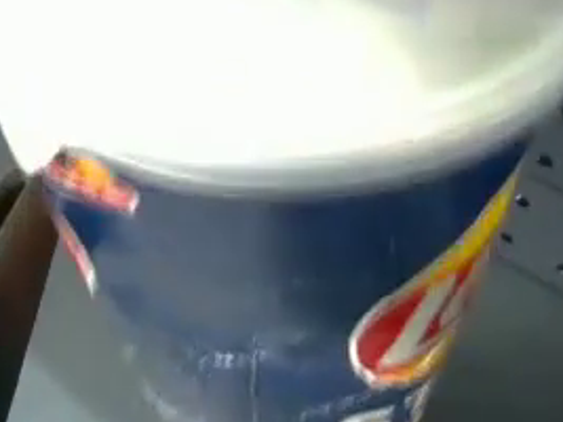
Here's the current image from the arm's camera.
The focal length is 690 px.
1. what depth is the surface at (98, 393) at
257 mm.
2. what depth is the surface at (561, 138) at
244 mm.
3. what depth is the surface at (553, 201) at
263 mm.
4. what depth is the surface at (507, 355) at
269 mm.
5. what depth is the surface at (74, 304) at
280 mm.
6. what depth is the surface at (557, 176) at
254 mm.
